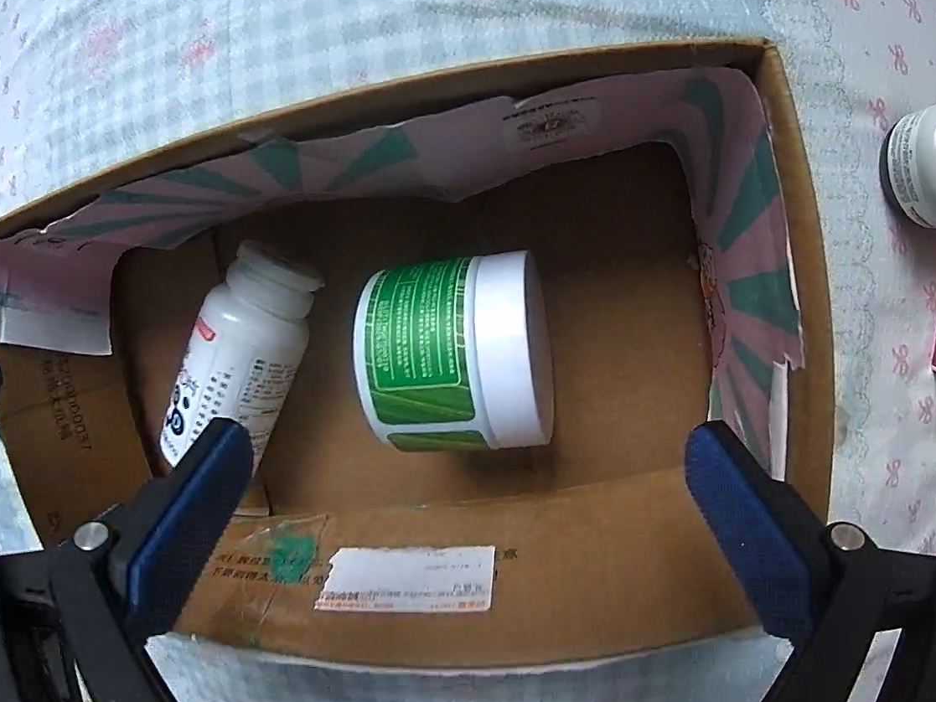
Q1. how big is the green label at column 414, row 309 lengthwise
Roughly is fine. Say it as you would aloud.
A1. Five centimetres.

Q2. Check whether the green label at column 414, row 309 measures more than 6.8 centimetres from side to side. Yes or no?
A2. No.

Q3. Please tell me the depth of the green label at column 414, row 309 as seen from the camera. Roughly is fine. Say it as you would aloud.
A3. Sixteen centimetres.

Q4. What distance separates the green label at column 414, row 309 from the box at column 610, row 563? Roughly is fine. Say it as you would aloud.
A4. Eleven centimetres.

